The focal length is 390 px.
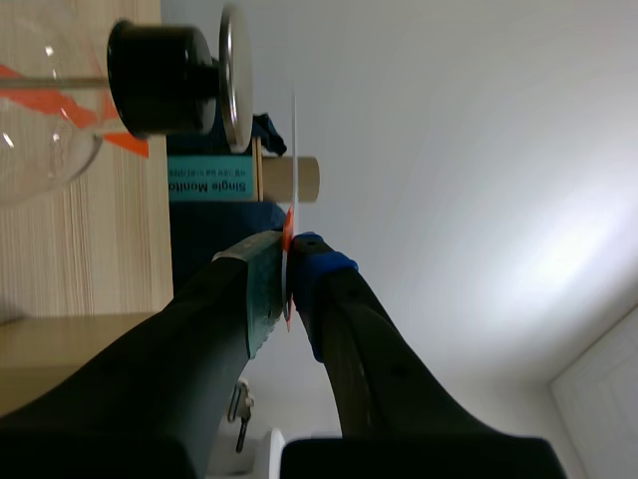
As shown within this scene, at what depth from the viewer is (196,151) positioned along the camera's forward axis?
22.22 inches

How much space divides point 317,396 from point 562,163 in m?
1.844

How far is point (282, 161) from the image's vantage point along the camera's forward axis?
623 millimetres

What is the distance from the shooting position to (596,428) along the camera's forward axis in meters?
1.912

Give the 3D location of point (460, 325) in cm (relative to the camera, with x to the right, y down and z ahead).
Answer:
(61.7, 40.6, 177.8)

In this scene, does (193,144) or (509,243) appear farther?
(509,243)

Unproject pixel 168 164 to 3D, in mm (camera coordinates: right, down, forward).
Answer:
(-223, -104, 554)

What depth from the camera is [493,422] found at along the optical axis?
2.190m

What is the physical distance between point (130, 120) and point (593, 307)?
201.6 centimetres

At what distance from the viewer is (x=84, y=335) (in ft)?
0.628

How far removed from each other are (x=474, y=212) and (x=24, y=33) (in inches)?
48.01

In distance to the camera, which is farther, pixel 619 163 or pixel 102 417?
pixel 619 163

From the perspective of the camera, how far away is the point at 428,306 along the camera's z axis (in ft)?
5.457

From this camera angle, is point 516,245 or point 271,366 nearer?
point 516,245

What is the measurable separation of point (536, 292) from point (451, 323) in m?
0.383

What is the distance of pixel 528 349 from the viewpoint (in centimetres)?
195.5

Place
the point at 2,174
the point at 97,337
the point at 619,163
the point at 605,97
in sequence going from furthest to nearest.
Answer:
1. the point at 619,163
2. the point at 605,97
3. the point at 2,174
4. the point at 97,337

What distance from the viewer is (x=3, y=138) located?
22.3 centimetres

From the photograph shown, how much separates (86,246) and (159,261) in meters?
0.156

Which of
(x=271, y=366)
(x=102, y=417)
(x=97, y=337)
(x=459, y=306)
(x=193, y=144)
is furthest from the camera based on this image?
(x=271, y=366)

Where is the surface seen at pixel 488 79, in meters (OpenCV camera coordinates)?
(0.399, -0.384, 0.942)

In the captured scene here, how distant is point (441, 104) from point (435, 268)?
2.238ft

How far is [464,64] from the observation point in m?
0.915
